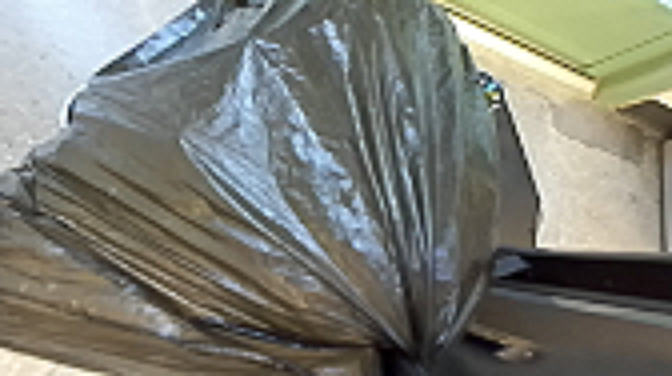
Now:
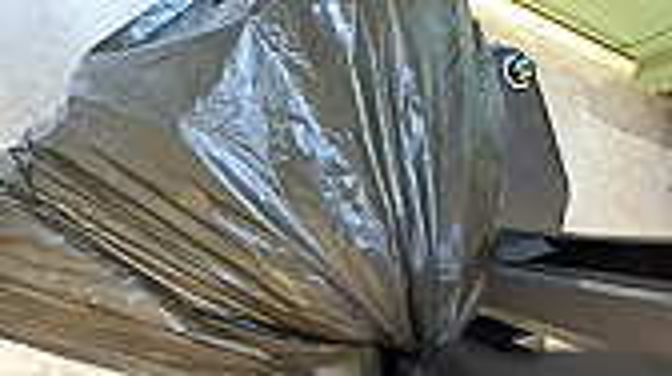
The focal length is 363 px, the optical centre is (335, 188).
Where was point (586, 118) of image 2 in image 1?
[553, 134]
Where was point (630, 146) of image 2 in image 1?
[594, 159]
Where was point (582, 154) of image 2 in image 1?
[550, 168]
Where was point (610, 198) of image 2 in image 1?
[579, 209]
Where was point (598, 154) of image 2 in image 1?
[565, 167]
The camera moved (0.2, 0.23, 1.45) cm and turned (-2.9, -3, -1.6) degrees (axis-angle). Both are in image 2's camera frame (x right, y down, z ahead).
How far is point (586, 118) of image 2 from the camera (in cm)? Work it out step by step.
Same point in image 1: (553, 134)
Lens distortion: small
Without the rotation = (553, 134) rotated by (2.9, 3, 1.6) degrees = (584, 120)
Disparity in x = 584 - 586 = -2 px, too small to triangulate
Depth: about 98.9 cm
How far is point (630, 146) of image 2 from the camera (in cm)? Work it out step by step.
Same point in image 1: (594, 159)
Lens distortion: small
Without the rotation = (594, 159) rotated by (2.9, 3, 1.6) degrees = (626, 147)
Disparity in x = 626 - 630 = -4 px, too small to triangulate
Depth: about 102.9 cm
